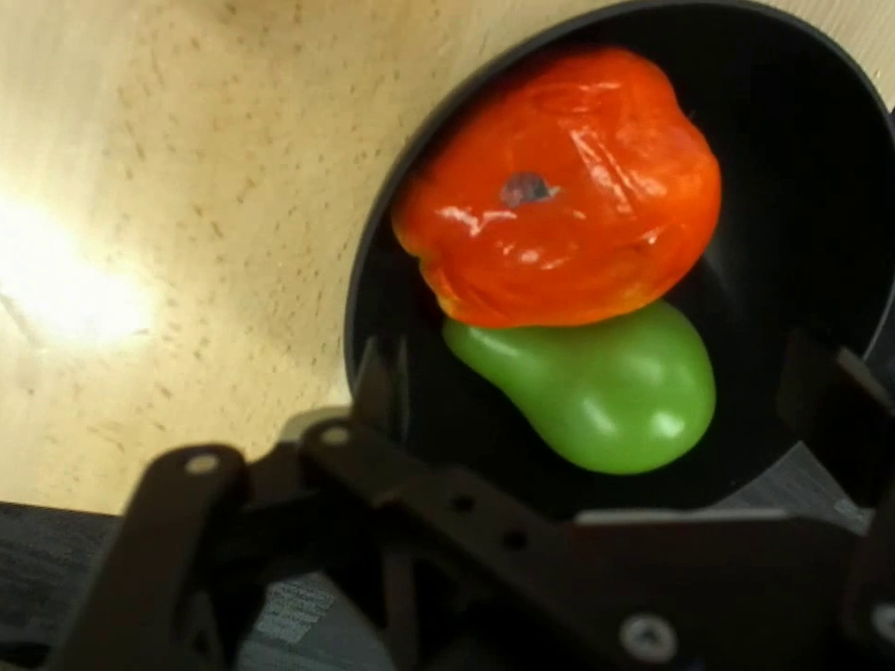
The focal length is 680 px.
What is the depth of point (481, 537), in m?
0.081
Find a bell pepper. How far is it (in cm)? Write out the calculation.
Pixel: (557, 208)
Opposite edges: (429, 285), (687, 119)
Size in pixels = √((687 − 429)² + (285 − 119)²) = 307 px
Actual size ≈ 7.8 cm
Depth = focal length × actual size ÷ size in pixels = 680 × 7.8 ÷ 307 = 17.3 cm
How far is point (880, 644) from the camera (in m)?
0.065
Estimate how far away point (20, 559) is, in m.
1.249
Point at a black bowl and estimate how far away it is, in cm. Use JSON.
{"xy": [797, 268], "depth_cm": 23.6}
